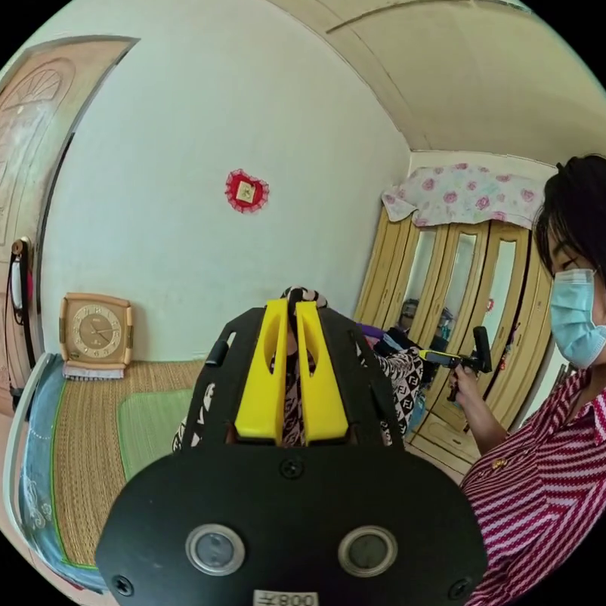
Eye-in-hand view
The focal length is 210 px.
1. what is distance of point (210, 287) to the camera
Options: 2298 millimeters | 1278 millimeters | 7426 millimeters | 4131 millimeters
1278 millimeters
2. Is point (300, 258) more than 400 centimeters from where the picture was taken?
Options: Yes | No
No
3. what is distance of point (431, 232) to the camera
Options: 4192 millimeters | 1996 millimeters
1996 millimeters
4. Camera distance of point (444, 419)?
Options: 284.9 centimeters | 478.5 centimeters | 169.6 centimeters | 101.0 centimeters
169.6 centimeters
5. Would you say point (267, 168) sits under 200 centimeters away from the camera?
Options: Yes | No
Yes
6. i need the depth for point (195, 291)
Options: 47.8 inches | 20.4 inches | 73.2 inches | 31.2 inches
47.8 inches
